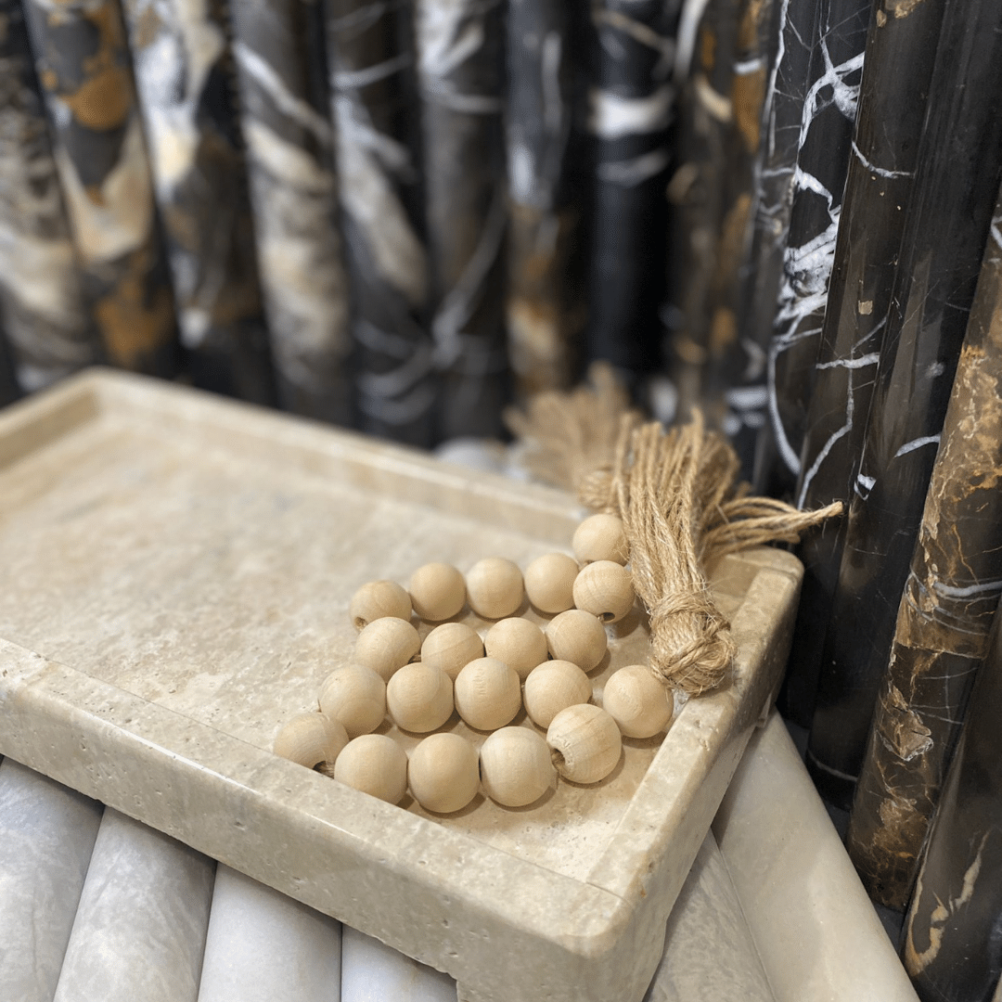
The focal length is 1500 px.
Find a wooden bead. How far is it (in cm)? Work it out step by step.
Pixel: (584, 742)
Endpoints: (554, 716), (612, 768)
Apparent size = √((612 − 554)² + (768 − 716)²) = 78 px
Physical size ≈ 2.0 cm
Depth = focal length × physical size / apparent size = 1500 × 2.0 / 78 = 38.5 cm
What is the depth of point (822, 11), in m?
0.391
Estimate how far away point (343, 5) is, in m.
0.552
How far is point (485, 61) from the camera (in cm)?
56.2
